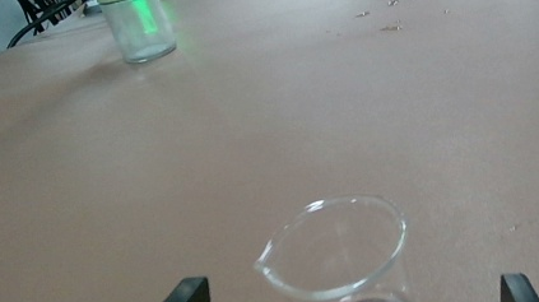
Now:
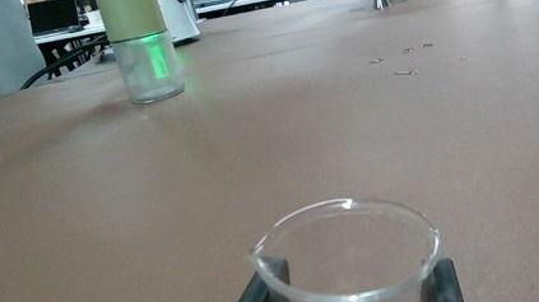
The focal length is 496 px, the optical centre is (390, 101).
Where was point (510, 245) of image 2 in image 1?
[484, 202]
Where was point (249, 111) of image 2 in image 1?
[242, 70]
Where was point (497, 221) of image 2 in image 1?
[474, 179]
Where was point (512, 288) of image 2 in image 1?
[485, 240]
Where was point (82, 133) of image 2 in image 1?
[82, 95]
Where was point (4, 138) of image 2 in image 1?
[5, 102]
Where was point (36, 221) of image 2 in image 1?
[58, 187]
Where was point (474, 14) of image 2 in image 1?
out of view
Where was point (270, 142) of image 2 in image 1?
[267, 103]
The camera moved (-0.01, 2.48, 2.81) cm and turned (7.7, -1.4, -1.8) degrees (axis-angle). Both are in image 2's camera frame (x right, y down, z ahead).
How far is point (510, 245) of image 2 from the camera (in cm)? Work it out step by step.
Match in image 1: (484, 202)
Lens distortion: small
With the camera's turn undone = (484, 202) rotated by (-7.7, 1.4, 1.8) degrees = (496, 278)
Parallax in y = 278 - 245 = 33 px
Pixels from centre = 278 - 101 = 177 px
Depth = (focal length * move down - pixels from centre * move ahead) / parallax = (496 * 2.48 - 177 * 2.81) / 33 = (1230.08 - 497.37) / 33 = 732.71 / 33 = 22.2 cm
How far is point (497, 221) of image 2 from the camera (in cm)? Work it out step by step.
Match in image 1: (474, 179)
Lens distortion: small
With the camera's turn undone = (474, 179) rotated by (-7.7, 1.4, 1.8) degrees = (486, 253)
Parallax in y = 253 - 221 = 32 px
Pixels from centre = 253 - 101 = 152 px
Depth = (focal length * move down - pixels from centre * move ahead) / parallax = (496 * 2.48 - 152 * 2.81) / 32 = (1230.08 - 427.12) / 32 = 802.96 / 32 = 25.1 cm
